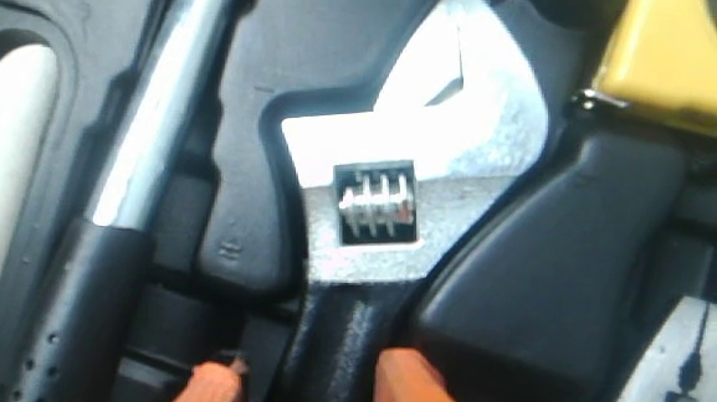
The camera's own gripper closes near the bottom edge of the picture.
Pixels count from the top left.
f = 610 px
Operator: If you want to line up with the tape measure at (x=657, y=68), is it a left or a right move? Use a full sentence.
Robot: For alignment with the tape measure at (x=657, y=68), the direction of travel is right.
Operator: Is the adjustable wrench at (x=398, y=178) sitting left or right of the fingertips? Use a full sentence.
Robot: To reach the adjustable wrench at (x=398, y=178), the hand has to go right.
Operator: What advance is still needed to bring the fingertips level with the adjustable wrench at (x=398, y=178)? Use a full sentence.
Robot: The axial distance from the jaws to the adjustable wrench at (x=398, y=178) is 21 millimeters.
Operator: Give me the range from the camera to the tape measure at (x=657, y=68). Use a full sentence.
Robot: The tape measure at (x=657, y=68) lies at roughly 111 millimeters from the camera.
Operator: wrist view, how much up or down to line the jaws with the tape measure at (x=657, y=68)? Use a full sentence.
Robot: Seen from the wrist camera, the tape measure at (x=657, y=68) sits off the gripper axis vertically, at 61 millimeters up.
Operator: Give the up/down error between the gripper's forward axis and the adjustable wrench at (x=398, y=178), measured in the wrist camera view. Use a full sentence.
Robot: Looking through the wrist camera, the vertical separation between the gripper's forward line and the adjustable wrench at (x=398, y=178) is 38 millimeters up.
